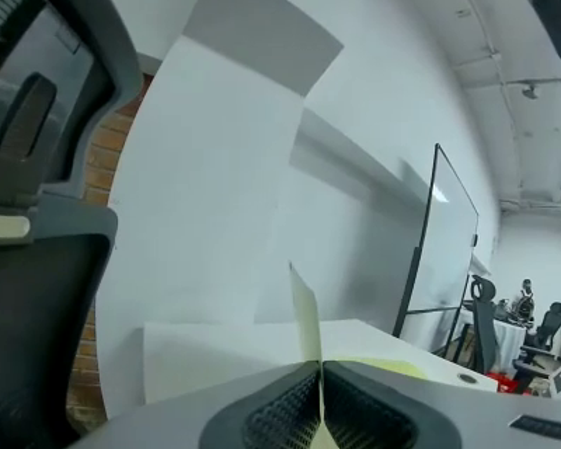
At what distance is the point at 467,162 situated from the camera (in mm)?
1668

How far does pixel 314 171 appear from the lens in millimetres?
889

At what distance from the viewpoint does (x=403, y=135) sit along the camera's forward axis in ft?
3.250

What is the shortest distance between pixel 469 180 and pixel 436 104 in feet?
3.446

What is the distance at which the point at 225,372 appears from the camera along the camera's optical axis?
0.325 meters

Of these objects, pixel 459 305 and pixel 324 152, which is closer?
pixel 324 152

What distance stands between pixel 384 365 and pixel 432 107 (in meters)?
1.654

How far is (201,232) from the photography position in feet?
1.704

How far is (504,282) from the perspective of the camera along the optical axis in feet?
8.731

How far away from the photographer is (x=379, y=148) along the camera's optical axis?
2.892 ft

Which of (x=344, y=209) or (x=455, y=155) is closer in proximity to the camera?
(x=344, y=209)

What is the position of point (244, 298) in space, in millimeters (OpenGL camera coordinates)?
(-106, -207, -580)

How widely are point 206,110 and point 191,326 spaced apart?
531 mm

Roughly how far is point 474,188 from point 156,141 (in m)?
2.880

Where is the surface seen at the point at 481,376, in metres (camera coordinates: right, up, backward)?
(0.584, -0.435, -0.346)

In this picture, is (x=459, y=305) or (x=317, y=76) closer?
(x=317, y=76)

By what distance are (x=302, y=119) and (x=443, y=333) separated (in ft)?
9.638

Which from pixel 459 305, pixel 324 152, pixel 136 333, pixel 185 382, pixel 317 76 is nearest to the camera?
pixel 185 382

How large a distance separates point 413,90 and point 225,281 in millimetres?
1433

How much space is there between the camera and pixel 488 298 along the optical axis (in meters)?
0.890

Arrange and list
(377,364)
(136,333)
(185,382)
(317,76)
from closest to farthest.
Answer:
(185,382)
(377,364)
(136,333)
(317,76)

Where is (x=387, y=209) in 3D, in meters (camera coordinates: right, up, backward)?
(0.627, 0.102, -1.153)

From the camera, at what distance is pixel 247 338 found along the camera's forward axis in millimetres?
480
